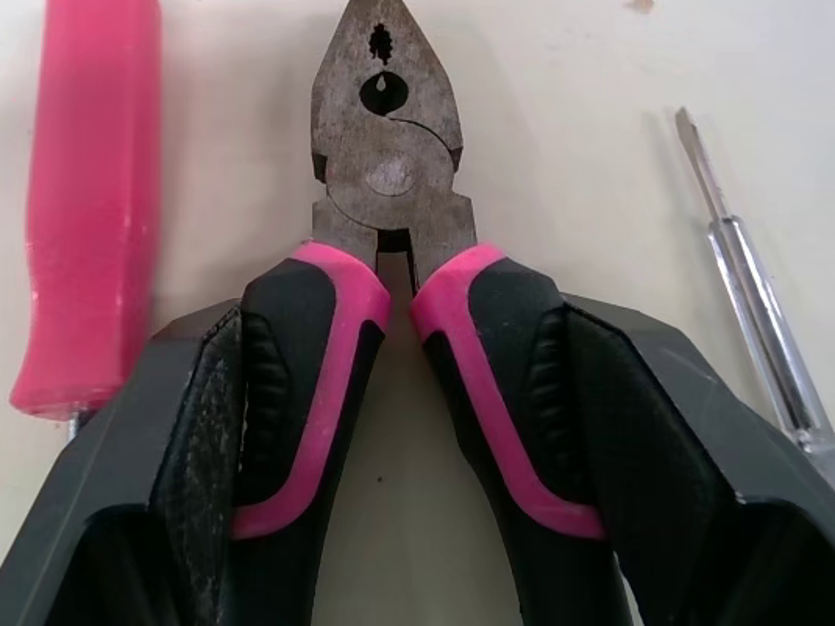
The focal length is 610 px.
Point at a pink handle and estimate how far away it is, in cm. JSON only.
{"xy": [95, 150], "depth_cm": 10.1}
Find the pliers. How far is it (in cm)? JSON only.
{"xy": [155, 531], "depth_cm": 5.7}
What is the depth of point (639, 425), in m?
0.07
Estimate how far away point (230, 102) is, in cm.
12.4
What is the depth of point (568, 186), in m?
0.12
